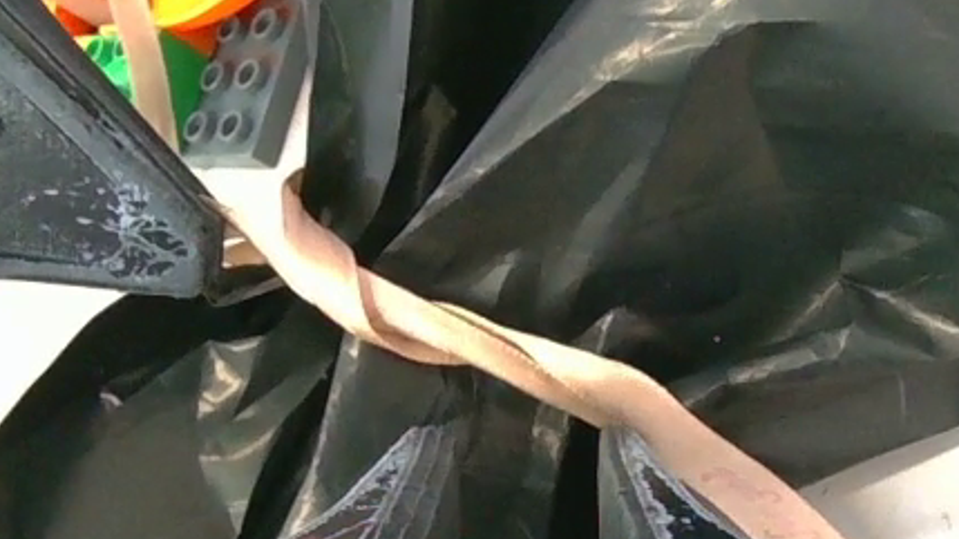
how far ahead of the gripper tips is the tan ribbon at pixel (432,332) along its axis Around 0.7 centimetres
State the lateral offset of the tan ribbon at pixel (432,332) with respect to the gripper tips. Left 1.3 centimetres
